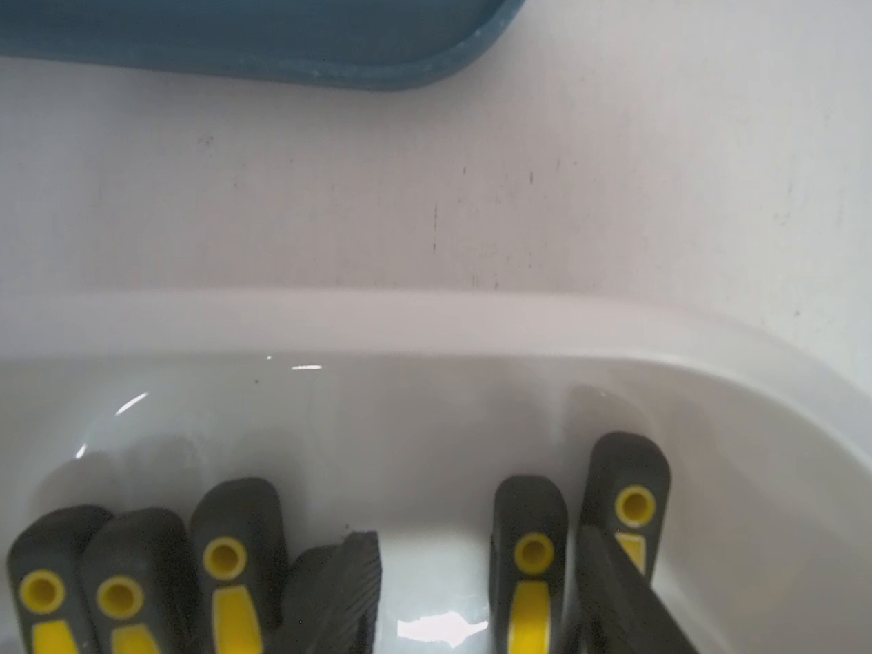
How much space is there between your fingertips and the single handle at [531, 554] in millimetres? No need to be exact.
18mm.
